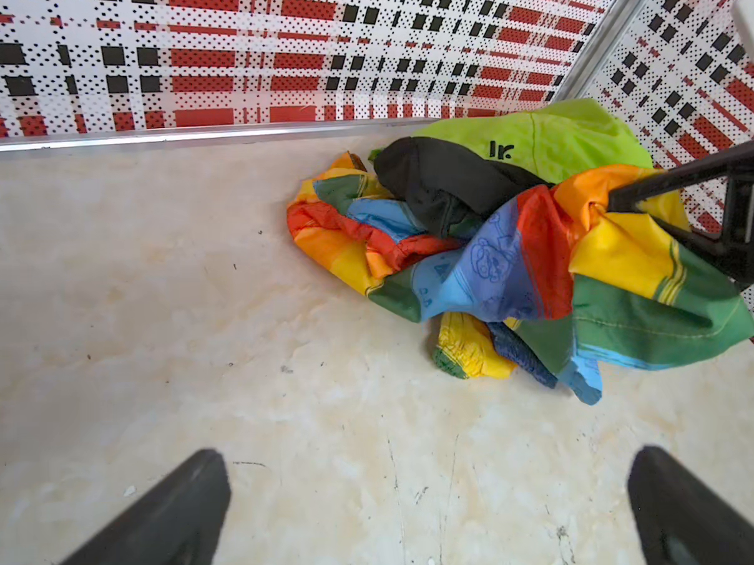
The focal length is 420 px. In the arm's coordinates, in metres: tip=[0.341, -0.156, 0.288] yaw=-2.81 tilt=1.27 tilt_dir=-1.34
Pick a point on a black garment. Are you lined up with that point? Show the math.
Black garment: pixel (450, 184)
Spot straight below the gripper: below the picture
Offset right in the picture ≈ 0.058 m
Offset up in the picture ≈ 0.239 m
Picture right, in the arm's axes = (cos(yaw), sin(yaw)) = (cos(-2.81), sin(-2.81)) = (-0.946, -0.326)
Picture up, in the arm's axes = (-sin(yaw), cos(yaw)) = (0.326, -0.946)
Move = offset right * picture right + offset up * picture up = 0.058 * (-0.946, -0.326) + 0.239 * (0.326, -0.946) = (0.023, -0.245) m
Target = tip + move = (0.341, -0.156) + (0.023, -0.245) = (0.364, -0.401) m
Distance to move = sqrt(0.023^2 + (-0.245)^2) = 0.246 m
Lined up (within 0.02 m)? 0.246 >= 0.02, so no
